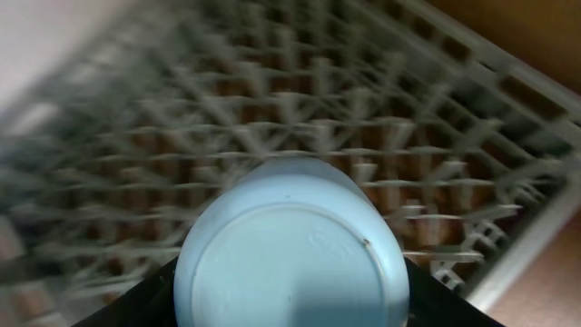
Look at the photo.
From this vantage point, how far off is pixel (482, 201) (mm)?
318 mm

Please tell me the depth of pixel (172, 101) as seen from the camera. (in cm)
39.5 cm

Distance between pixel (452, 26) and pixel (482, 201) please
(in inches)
7.3 in

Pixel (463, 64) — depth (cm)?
30.2 cm

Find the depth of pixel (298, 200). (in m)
0.069 m

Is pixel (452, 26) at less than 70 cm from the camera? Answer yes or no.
yes

